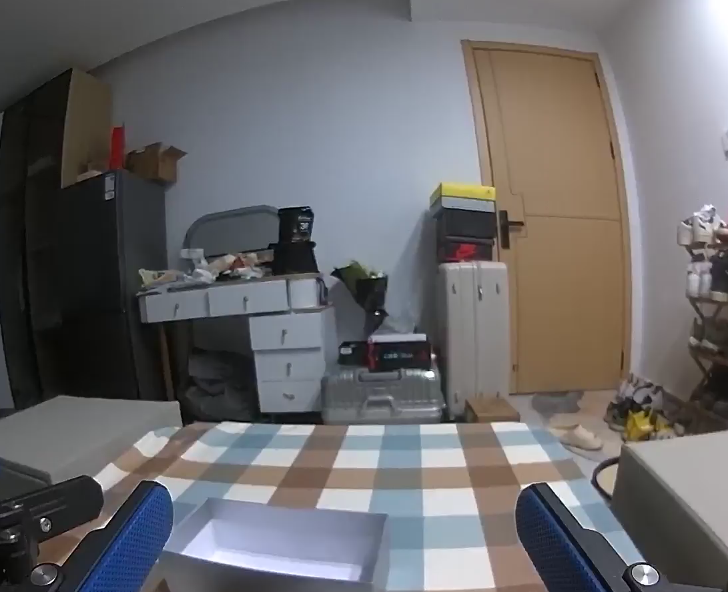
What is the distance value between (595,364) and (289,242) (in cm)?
186.5

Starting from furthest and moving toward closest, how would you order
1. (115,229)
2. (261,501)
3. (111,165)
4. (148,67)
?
(148,67) > (111,165) > (115,229) > (261,501)

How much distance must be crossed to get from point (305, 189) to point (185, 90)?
1143mm

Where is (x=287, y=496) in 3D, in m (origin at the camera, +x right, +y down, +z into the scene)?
(-0.097, 0.252, 0.471)

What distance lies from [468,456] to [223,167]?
7.401 feet

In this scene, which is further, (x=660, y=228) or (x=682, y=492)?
(x=660, y=228)

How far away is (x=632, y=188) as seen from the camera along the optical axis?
2.08m

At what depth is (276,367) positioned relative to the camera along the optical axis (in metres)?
1.86

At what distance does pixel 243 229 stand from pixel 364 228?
2.215 feet

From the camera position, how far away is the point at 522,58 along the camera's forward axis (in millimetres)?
2129

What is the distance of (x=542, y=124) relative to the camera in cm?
214.3

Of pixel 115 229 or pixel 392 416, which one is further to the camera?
pixel 115 229

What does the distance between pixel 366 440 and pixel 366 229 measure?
67.52 inches

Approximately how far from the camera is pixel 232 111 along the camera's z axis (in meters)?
2.29

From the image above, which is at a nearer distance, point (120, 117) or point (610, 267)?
point (610, 267)

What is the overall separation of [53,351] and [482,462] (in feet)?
8.27

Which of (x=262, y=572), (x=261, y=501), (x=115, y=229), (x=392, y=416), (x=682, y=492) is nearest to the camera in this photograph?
(x=262, y=572)

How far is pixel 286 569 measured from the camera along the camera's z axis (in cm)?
31.8

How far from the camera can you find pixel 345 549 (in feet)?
1.07

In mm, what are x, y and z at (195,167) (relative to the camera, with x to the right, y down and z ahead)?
(-1024, -830, 2326)

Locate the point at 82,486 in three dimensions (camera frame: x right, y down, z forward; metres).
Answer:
(-0.112, 0.071, 0.121)

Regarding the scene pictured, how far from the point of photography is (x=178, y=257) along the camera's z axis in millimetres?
2350

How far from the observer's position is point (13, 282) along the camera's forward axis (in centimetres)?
201.4
